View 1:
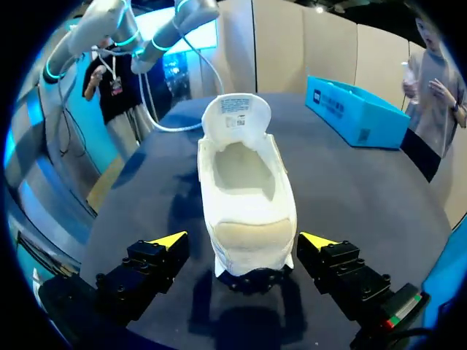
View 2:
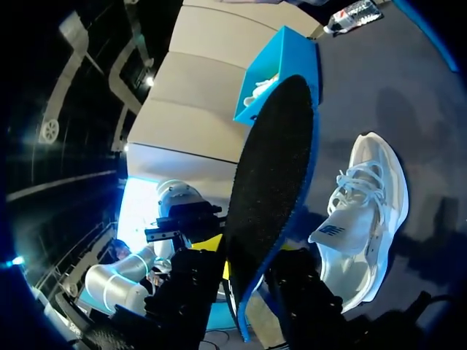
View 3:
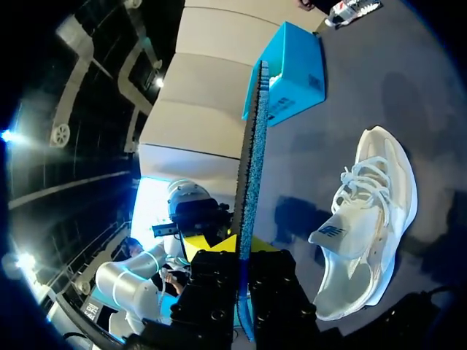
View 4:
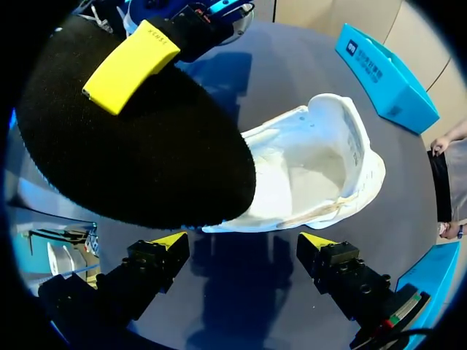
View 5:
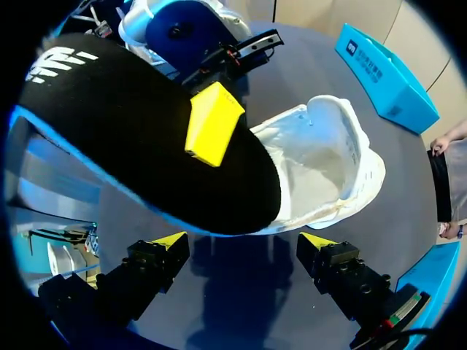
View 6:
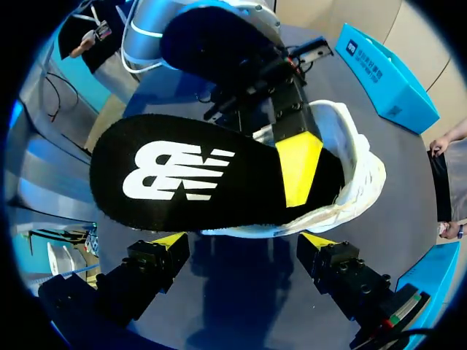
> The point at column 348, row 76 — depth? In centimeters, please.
29.6 centimeters
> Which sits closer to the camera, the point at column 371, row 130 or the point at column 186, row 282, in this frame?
The point at column 186, row 282
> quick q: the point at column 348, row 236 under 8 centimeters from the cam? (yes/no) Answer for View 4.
No
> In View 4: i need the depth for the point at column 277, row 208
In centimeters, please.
17.4 centimeters
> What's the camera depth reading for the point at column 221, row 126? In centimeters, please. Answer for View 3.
180.8 centimeters
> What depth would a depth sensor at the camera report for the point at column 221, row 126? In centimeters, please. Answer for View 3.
181.2 centimeters
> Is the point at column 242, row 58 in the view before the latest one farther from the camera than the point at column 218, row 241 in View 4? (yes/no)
No
